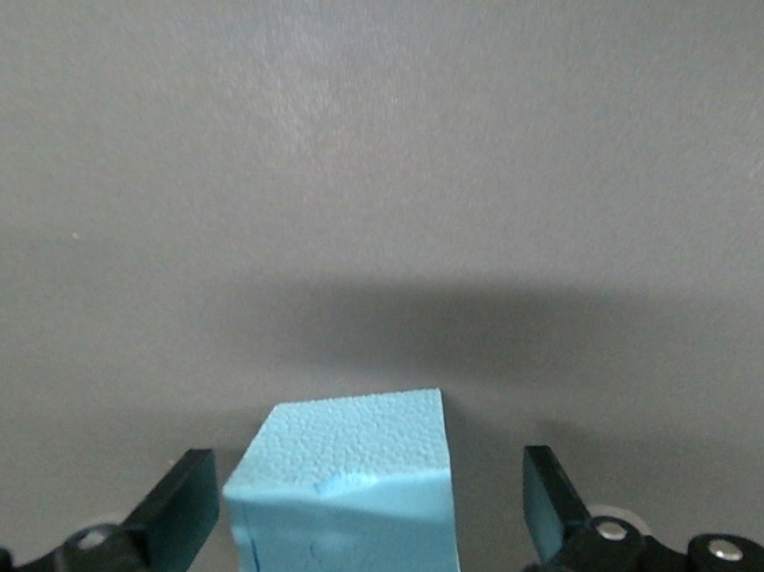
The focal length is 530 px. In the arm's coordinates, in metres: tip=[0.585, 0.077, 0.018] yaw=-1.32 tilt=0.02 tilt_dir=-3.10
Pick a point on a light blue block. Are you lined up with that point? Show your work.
Light blue block: pixel (339, 493)
Going straight down, the gripper lands at: (372, 482)
Error right in the image ~ -0.005 m
Error up in the image ~ 0.015 m (as if seen from straight overhead; perspective puts the point's pixel below the landing spot)
Image right, in the arm's axes = (cos(yaw), sin(yaw)) = (cos(-1.32), sin(-1.32)) = (0.248, -0.969)
Image up, in the arm's axes = (-sin(yaw), cos(yaw)) = (0.969, 0.248)
Move = error right * image right + error up * image up = -0.005 * (0.248, -0.969) + 0.015 * (0.969, 0.248) = (0.013, 0.009) m
Target = tip + move = (0.585, 0.077) + (0.013, 0.009) = (0.598, 0.086) m
Length of the move = sqrt(0.013**2 + 0.009**2) = 0.016 m
Lined up (within 0.02 m)? 0.016 < 0.02, so yes
